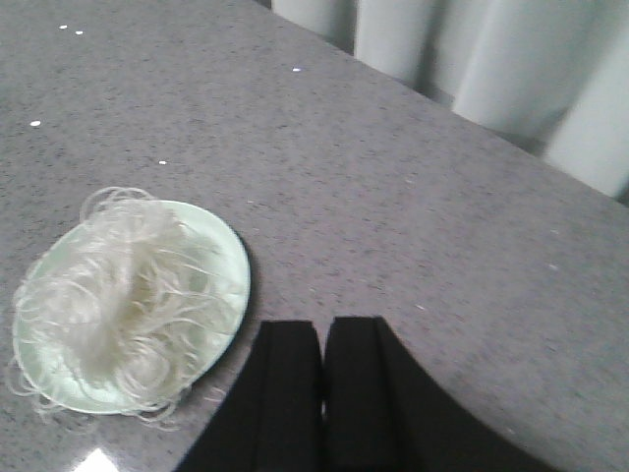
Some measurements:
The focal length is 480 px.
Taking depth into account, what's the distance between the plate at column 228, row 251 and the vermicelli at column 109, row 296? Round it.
approx. 0.11m
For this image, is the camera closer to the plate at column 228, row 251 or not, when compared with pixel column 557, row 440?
no
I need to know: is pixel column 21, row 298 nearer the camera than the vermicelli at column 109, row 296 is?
no
